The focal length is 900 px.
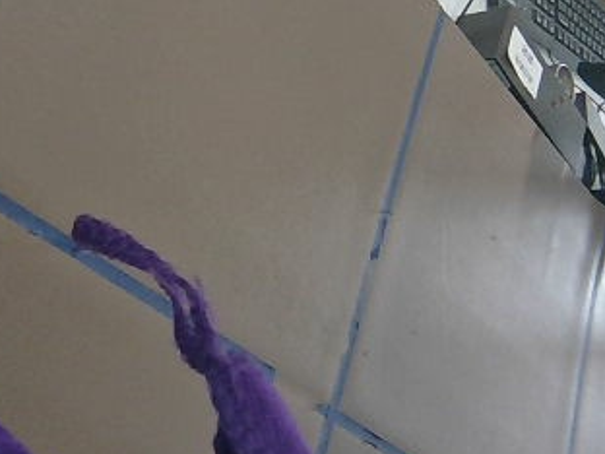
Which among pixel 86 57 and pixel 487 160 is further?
pixel 487 160

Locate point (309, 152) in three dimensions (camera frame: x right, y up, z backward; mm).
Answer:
(5, 58, -701)

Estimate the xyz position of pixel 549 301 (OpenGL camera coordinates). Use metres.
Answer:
(0.267, -0.079, -1.006)

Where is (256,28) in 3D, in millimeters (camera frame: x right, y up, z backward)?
(-34, 147, -657)

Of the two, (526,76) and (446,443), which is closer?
(446,443)

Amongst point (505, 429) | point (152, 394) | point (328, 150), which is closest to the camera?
point (152, 394)

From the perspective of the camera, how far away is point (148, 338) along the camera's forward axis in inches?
22.49

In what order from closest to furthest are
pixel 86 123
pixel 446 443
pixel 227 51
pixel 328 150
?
pixel 86 123 < pixel 227 51 < pixel 328 150 < pixel 446 443

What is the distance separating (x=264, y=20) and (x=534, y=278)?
46.6 centimetres

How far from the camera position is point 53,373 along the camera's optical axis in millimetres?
517

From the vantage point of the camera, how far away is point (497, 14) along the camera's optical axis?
1.063 m

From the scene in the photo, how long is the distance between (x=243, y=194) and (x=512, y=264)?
1.319 feet

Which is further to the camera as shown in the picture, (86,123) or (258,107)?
(258,107)

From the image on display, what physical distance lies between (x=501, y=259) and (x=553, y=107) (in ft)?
0.935

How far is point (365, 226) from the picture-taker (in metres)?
0.753

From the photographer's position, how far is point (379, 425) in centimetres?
75.7

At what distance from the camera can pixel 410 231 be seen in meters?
0.803

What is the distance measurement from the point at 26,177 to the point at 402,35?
1.363 feet

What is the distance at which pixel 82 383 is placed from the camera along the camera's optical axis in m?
0.533

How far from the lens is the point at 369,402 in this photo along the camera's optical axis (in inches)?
29.47

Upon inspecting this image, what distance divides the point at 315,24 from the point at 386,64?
10.2 cm

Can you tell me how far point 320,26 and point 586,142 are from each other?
639 millimetres

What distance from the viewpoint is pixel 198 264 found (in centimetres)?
60.6
